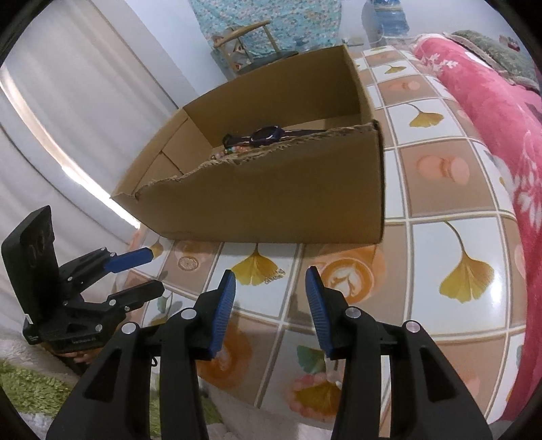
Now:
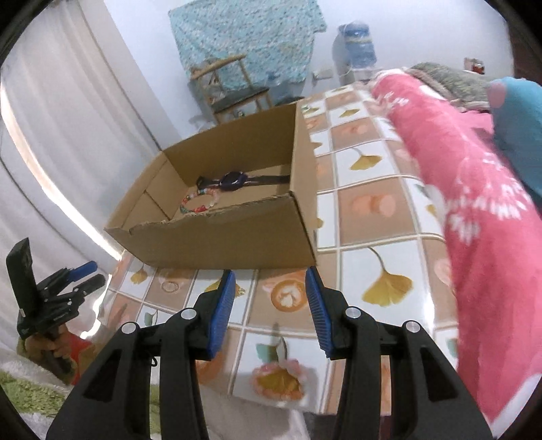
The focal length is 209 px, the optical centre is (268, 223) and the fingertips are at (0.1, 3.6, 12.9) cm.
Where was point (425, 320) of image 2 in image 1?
[502, 321]
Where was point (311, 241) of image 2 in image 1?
[383, 203]
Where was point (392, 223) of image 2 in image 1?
[468, 193]
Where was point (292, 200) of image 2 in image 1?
[376, 134]
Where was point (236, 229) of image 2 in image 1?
[279, 184]
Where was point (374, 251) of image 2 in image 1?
[451, 227]
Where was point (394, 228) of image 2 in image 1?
[471, 200]
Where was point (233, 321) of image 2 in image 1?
[266, 313]
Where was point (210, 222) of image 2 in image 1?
[240, 172]
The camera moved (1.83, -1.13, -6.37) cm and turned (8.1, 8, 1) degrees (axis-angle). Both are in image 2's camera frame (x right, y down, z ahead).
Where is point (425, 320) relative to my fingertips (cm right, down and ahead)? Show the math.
Match in image 1: (502, 321)
Lens distortion: too large to triangulate
Depth by eye ~ 13.5 cm
Right of the camera ~ 14.4 cm
Down from the camera ~ 8.9 cm
Offset = (right, down, depth) - fingertips = (14.4, 8.9, 13.5) - (0.1, 3.6, 12.9) = (14.3, 5.3, 0.6) cm
Between the fingers? no
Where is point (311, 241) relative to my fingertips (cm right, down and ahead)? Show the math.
Match in image 1: (383, 203)
Lens distortion: too large to triangulate
Depth by eye ~ 19.5 cm
Right of the camera = (x - centre x) * depth / focal length = (311 - 268) * 19.5 / 209 = 4.0 cm
Down from the camera = (y - centre y) * depth / focal length = (241 - 223) * 19.5 / 209 = 1.7 cm
Offset = (right, down, depth) - fingertips = (4.0, 1.7, 19.5) - (0.1, 3.6, 12.9) = (3.9, -1.9, 6.6) cm
Between the fingers? no
